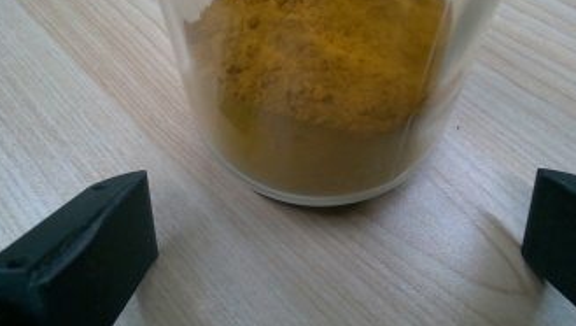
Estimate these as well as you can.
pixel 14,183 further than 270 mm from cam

no

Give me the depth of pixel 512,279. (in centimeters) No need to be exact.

10 cm

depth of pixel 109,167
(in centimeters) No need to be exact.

13 cm

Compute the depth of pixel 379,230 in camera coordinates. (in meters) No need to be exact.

0.11 m

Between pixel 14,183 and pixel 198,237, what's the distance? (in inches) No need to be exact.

3 in

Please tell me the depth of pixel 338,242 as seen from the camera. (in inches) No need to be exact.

4 in

